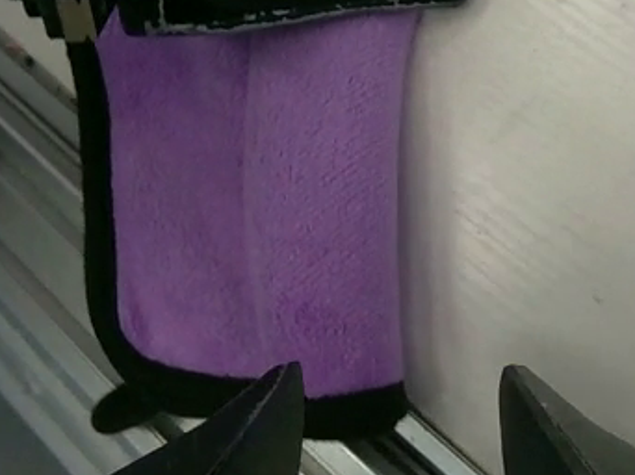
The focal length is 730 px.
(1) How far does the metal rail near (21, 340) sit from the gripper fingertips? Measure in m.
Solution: 0.197 meters
